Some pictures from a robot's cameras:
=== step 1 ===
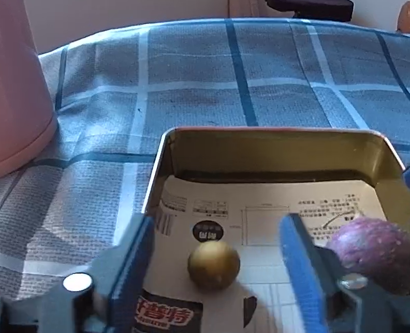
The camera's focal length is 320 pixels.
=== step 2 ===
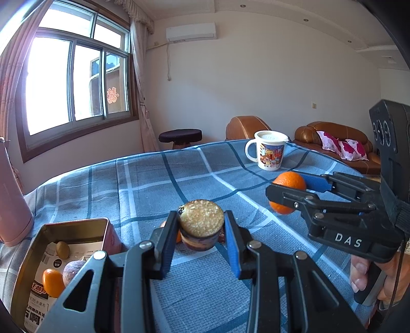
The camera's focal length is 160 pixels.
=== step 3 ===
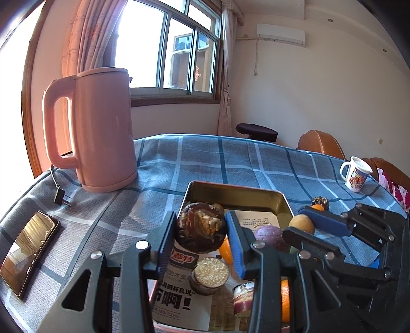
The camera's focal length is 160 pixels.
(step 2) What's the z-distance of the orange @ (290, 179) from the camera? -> 144 millimetres
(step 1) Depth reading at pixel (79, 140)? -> 275 millimetres
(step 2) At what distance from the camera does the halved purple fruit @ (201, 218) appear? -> 113 millimetres
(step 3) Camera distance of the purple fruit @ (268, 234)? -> 149 millimetres
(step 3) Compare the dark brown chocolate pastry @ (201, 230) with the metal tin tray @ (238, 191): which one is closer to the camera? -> the dark brown chocolate pastry
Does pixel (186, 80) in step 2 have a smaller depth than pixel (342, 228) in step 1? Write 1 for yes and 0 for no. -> 0
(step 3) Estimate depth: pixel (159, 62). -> 1127 millimetres
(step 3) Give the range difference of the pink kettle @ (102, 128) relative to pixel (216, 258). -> 89 millimetres
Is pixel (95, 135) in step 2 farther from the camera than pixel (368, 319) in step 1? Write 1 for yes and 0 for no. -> 1
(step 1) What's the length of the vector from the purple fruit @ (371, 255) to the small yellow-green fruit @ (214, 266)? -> 75 millimetres
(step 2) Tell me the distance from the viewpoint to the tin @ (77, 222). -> 174 millimetres
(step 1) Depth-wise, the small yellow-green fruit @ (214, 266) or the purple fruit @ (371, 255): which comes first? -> the purple fruit
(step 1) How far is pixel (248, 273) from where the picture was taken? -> 169 millimetres
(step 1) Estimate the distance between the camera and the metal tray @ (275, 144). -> 206 millimetres
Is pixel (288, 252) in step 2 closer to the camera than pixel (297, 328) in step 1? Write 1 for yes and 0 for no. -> 0
